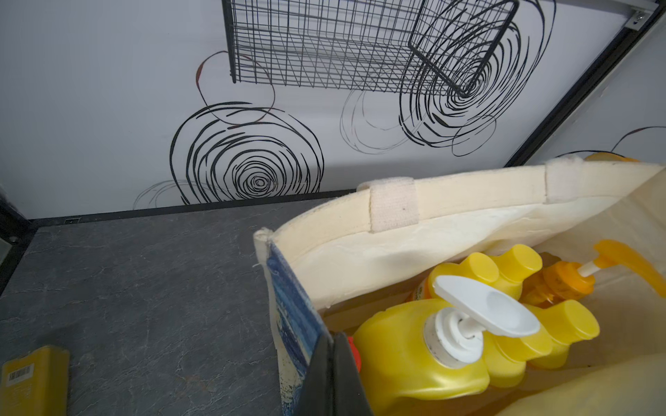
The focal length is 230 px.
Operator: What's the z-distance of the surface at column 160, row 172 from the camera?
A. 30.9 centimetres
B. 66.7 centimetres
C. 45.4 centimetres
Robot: C. 45.4 centimetres
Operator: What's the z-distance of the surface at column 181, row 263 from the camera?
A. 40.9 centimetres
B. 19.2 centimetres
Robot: A. 40.9 centimetres
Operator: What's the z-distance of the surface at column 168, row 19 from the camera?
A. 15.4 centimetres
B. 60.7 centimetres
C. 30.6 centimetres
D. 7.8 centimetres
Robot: C. 30.6 centimetres
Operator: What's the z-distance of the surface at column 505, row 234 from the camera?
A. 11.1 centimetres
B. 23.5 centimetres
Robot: B. 23.5 centimetres
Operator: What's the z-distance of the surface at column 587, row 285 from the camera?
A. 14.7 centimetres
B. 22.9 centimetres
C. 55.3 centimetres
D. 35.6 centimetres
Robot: B. 22.9 centimetres
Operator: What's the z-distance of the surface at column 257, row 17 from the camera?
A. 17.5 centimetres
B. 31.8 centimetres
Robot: B. 31.8 centimetres
